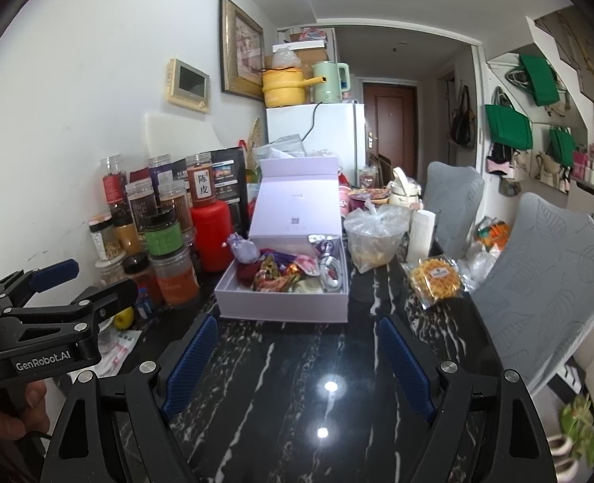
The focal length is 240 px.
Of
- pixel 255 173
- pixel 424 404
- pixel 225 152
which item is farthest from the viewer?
pixel 255 173

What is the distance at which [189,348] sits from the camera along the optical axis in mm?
86

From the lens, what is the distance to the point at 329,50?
140.5 centimetres

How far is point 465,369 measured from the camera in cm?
25.2

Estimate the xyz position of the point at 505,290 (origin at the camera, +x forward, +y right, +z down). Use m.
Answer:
(0.473, 0.571, 0.128)

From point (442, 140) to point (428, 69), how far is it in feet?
3.355

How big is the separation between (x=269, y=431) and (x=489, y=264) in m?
1.854

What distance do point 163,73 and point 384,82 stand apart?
378.9cm

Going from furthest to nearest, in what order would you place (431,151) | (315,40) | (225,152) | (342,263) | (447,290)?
(431,151) → (315,40) → (225,152) → (342,263) → (447,290)

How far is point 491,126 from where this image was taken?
1258 mm

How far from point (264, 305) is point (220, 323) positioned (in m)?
0.088

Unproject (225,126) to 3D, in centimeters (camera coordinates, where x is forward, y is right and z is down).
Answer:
(91.8, -30.4, -48.8)

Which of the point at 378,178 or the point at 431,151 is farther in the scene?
the point at 431,151

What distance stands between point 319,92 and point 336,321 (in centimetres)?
115.2

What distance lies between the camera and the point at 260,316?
394mm

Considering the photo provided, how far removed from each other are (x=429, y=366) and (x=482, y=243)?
2.117 metres

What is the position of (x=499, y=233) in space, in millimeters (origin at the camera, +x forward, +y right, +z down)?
(1534, 1709, -83)

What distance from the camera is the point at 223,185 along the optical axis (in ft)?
1.963

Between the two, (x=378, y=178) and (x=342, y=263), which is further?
(x=378, y=178)

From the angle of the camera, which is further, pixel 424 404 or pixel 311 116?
pixel 311 116

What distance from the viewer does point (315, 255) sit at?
576 millimetres

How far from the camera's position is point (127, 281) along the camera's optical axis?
0.129 meters

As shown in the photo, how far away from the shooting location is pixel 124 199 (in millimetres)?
427
